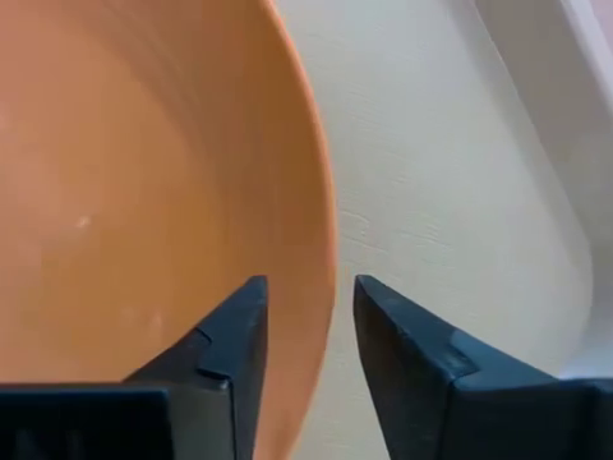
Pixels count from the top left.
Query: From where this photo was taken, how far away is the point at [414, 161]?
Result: 0.159 m
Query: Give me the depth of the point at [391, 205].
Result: 0.157 m
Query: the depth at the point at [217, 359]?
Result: 0.063 m
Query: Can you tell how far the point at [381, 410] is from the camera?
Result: 0.090 m
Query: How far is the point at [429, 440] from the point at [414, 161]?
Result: 0.109 m
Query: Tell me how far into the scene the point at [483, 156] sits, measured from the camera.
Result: 0.165 m
